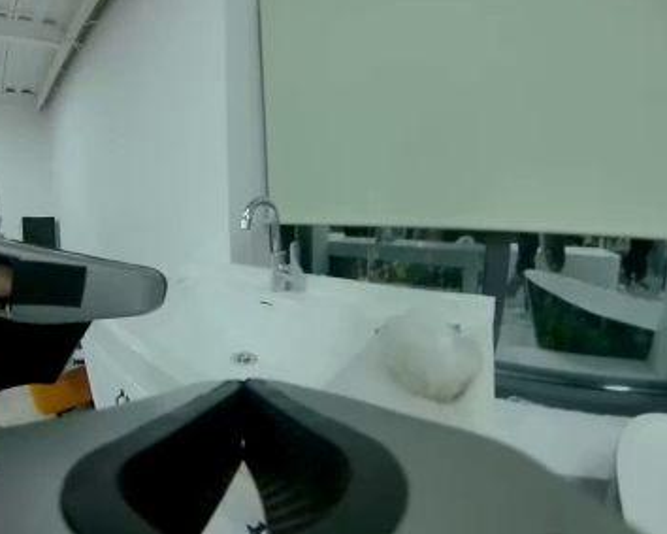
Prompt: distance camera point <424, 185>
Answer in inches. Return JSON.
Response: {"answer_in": 32}

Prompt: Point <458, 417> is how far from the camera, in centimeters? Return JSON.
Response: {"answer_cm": 28}

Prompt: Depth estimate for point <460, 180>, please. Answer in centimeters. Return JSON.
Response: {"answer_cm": 78}

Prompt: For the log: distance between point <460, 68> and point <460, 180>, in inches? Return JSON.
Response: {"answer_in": 12}

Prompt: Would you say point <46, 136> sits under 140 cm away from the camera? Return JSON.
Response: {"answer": false}

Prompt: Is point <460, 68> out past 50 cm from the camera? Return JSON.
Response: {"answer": true}

